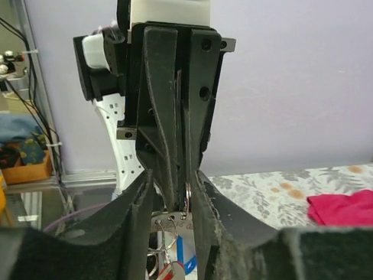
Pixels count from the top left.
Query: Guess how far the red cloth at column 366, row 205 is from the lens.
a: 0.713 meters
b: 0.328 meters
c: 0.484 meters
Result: a: 0.713 meters
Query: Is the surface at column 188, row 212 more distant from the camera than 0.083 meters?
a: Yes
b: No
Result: a: Yes
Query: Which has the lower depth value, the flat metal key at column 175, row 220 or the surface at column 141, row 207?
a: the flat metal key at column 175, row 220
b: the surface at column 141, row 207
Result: b: the surface at column 141, row 207
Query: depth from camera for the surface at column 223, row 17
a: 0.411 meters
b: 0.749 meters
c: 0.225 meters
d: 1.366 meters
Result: b: 0.749 meters
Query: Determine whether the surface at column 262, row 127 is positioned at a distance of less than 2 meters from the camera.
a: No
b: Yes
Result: b: Yes
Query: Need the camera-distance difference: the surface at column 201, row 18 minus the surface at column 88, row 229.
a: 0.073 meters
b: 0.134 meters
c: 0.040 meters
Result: b: 0.134 meters
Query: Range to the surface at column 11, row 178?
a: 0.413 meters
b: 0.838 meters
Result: b: 0.838 meters
